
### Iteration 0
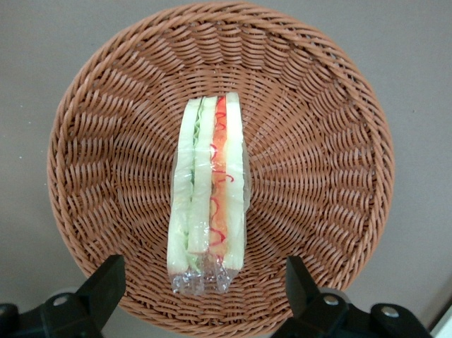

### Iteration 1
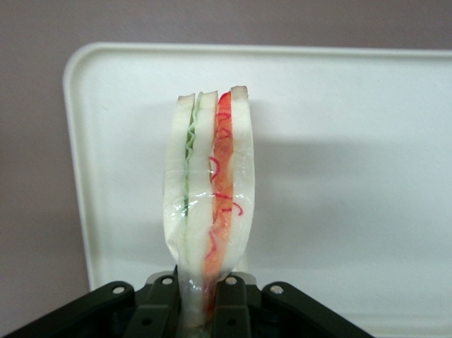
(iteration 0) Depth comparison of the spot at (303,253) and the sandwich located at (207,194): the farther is the spot at (303,253).

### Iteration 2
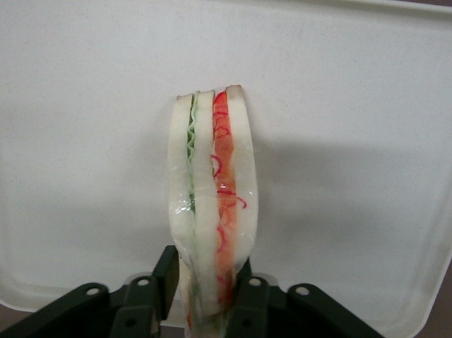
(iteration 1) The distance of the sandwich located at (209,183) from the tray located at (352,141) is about 151 mm.

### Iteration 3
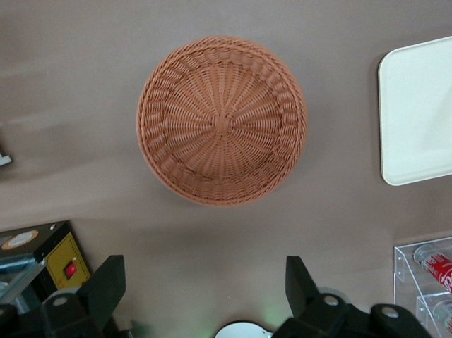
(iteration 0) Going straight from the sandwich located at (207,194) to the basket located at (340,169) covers 145 mm.
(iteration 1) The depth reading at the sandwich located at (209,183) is 138 mm.
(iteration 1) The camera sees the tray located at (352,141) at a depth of 230 mm.
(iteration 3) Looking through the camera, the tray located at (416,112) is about 522 mm away.
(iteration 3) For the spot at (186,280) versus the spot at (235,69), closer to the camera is the spot at (235,69).
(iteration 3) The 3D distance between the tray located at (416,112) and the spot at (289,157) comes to 269 mm.
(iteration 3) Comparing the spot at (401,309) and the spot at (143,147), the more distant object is the spot at (143,147).
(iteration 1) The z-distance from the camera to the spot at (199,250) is 127 mm.
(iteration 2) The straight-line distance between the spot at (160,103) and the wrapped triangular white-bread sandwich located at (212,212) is 101 mm.
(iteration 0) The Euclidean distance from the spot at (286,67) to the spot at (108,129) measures 172 mm.
